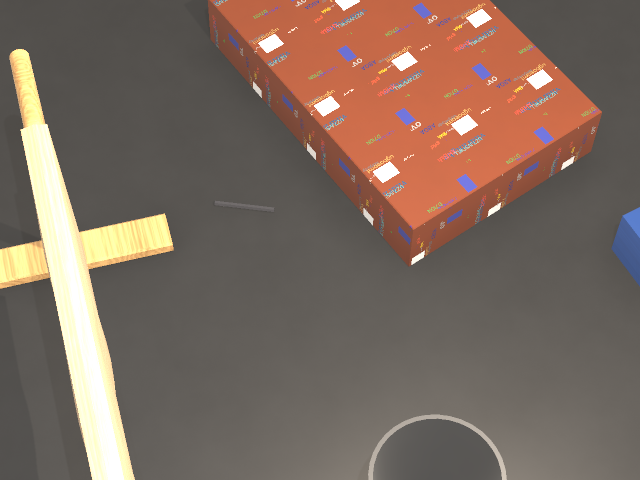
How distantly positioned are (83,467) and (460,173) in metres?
0.36

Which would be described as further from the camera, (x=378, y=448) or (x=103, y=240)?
(x=103, y=240)

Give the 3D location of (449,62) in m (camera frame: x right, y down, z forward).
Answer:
(0.103, -0.142, 1.224)

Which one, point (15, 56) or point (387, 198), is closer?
point (15, 56)

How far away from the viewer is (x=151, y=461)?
1.10 meters

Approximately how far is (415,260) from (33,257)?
294mm

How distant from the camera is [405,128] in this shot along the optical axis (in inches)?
46.83

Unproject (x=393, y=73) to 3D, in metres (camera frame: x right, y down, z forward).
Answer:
(0.058, -0.132, 1.217)

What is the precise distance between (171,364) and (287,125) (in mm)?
233

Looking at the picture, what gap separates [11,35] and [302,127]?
0.27 metres

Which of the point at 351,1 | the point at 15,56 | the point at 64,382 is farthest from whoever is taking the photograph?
the point at 351,1

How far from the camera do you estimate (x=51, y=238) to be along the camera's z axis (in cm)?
89.6

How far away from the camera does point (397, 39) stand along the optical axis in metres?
1.24

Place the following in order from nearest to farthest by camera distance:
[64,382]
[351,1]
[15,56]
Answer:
1. [15,56]
2. [64,382]
3. [351,1]

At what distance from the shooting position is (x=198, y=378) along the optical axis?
3.728 feet

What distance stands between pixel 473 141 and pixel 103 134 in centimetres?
30.3

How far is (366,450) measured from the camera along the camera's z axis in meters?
1.11

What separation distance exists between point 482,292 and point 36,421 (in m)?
0.35

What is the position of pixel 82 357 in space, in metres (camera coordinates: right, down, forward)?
(-0.133, 0.066, 0.855)

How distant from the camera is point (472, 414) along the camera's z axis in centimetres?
112.4

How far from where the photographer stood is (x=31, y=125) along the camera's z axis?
938 mm

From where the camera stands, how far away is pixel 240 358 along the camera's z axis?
1146 mm
